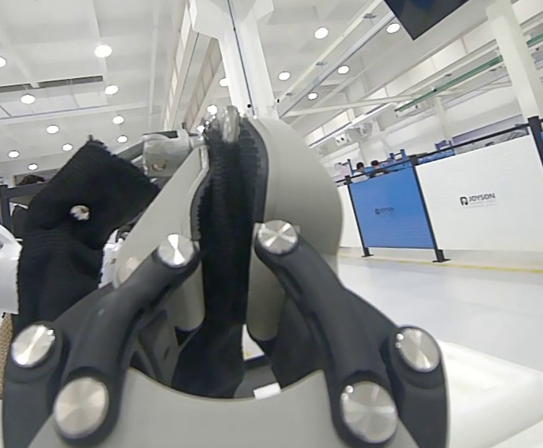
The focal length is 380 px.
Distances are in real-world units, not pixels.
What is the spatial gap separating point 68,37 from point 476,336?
489.2cm

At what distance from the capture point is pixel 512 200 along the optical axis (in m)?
3.476

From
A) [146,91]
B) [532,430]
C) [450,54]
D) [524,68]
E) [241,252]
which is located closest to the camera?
[241,252]

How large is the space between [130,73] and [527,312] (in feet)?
17.272

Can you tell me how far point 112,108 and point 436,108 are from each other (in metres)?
4.896

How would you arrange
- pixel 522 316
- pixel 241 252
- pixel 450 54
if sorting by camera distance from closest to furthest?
pixel 241 252 → pixel 522 316 → pixel 450 54

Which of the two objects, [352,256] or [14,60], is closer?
[14,60]

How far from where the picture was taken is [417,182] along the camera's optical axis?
425.8 centimetres

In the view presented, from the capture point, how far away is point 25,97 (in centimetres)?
488.6

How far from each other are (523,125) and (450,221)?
3.889ft

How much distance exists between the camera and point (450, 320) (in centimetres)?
263.7

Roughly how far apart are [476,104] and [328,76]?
6.587 ft

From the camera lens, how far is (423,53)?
4939 mm

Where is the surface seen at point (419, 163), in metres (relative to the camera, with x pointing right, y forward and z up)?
(1.552, 4.209, 0.635)

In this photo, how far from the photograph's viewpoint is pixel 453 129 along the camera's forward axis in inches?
207.59

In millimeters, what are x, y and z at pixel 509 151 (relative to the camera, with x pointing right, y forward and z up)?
(2048, 3384, 611)

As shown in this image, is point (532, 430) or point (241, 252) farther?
point (532, 430)

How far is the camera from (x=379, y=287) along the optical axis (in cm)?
374.6

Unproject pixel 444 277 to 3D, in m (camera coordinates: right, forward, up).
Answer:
(1.531, 3.718, -0.485)

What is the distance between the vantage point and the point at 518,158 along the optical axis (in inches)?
130.81

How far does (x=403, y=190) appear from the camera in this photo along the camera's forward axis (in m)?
4.439

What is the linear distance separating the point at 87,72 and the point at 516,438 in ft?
18.872

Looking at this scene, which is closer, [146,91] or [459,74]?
[459,74]
